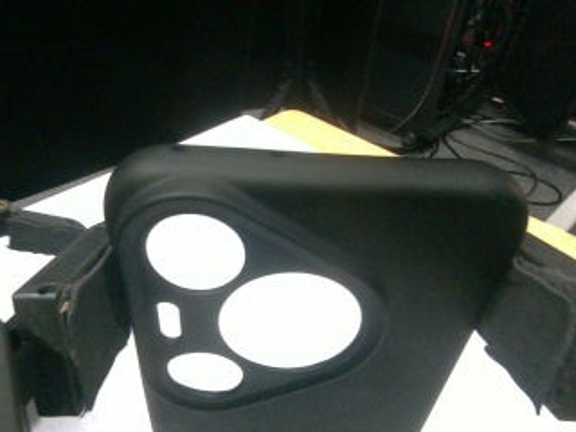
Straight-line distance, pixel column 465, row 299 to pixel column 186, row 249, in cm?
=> 5.6 cm
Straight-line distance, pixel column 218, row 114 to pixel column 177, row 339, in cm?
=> 139.3 cm
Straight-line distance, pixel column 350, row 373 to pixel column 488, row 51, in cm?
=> 203.3 cm
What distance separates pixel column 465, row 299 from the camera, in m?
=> 0.081 m
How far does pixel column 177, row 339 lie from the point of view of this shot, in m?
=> 0.081 m
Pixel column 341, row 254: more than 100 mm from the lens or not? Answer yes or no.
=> no
